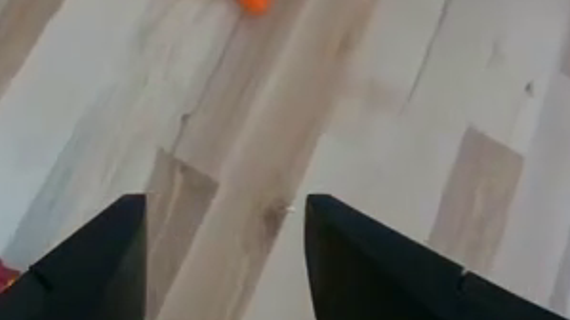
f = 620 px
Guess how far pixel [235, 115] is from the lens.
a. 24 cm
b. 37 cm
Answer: b
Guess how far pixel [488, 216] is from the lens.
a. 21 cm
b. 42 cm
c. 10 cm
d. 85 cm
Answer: b
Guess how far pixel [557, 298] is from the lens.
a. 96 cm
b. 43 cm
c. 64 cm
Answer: b
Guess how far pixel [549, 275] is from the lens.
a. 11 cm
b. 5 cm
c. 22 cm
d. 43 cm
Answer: d
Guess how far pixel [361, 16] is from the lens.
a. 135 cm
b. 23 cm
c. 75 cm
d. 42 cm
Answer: d
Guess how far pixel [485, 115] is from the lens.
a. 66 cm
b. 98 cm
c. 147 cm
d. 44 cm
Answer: d
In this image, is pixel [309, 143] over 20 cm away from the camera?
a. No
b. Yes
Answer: b
